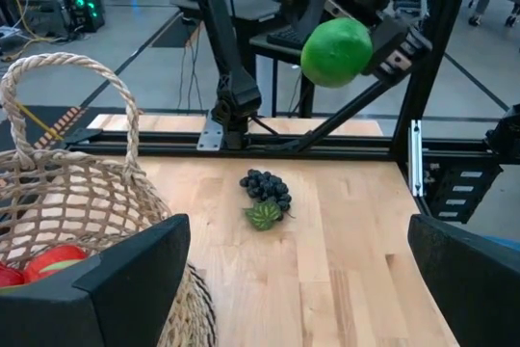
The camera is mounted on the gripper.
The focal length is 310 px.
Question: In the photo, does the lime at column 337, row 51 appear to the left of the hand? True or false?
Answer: False.

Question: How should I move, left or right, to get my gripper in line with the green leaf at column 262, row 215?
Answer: My answer: left.

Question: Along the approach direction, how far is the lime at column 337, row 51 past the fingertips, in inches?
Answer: Approx. 6.1 in.

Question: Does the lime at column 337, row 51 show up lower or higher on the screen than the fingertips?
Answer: The lime at column 337, row 51 is higher in the shot.

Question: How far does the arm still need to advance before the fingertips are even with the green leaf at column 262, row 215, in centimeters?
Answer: Estimated 37.2 cm.

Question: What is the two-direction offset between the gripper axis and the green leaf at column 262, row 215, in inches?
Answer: Go 1.0 in to the left and 7.2 in down.

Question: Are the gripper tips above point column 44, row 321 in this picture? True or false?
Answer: True.

